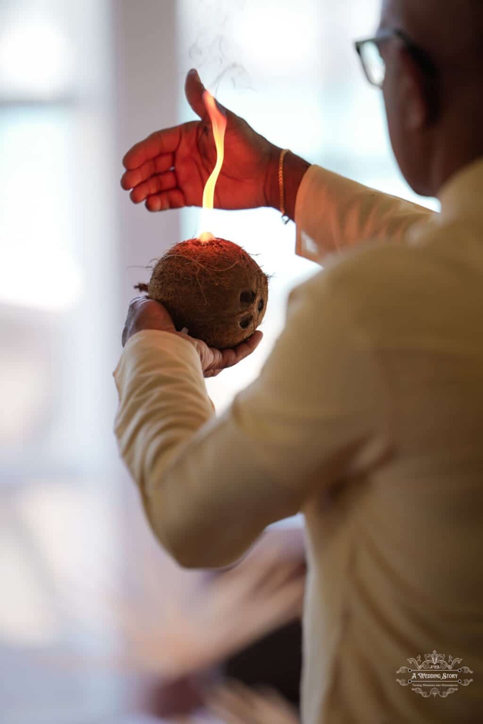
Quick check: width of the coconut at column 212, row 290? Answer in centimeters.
12.5 cm.

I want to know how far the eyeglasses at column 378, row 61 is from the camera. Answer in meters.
1.019 m.

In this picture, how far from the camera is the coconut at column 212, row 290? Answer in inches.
51.6 in.

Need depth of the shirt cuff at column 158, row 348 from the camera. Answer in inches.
43.2 in.

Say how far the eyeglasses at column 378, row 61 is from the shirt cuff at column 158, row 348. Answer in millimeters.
348 mm.

